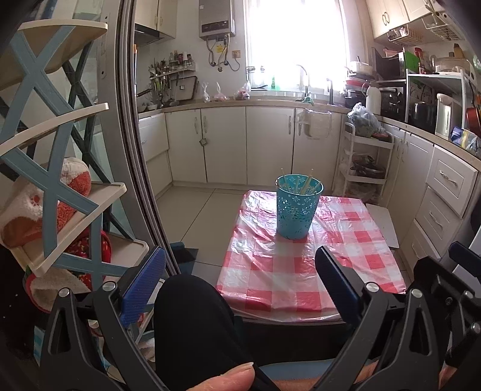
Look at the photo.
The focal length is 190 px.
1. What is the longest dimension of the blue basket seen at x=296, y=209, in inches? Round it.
8 inches.
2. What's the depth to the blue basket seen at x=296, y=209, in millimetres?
462 millimetres.
